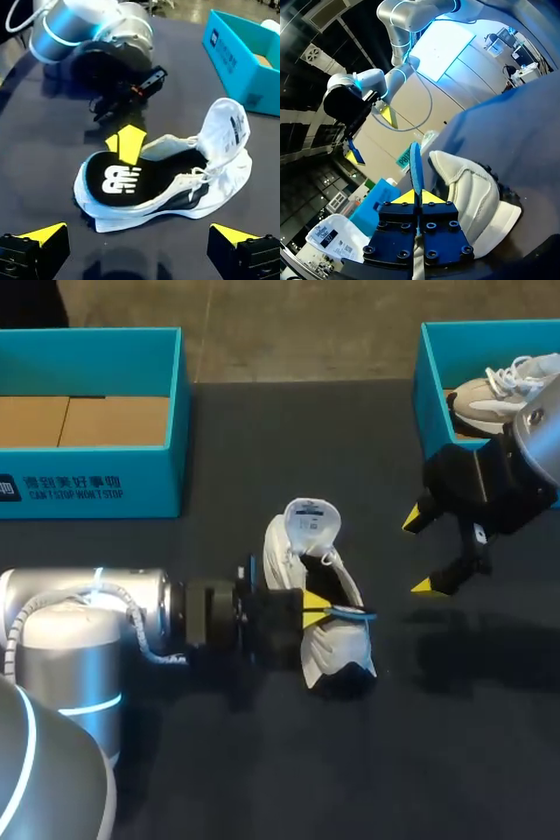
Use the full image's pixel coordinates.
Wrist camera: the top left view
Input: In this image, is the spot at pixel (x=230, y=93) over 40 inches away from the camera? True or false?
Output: False
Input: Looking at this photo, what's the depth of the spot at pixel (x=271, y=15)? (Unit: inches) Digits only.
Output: 182.4
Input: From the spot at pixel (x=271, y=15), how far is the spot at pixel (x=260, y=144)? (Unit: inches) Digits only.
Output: 294.8
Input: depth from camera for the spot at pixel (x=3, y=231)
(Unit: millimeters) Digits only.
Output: 246
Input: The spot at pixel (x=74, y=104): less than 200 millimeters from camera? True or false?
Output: False
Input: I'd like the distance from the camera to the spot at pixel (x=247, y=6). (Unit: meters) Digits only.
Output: 4.736
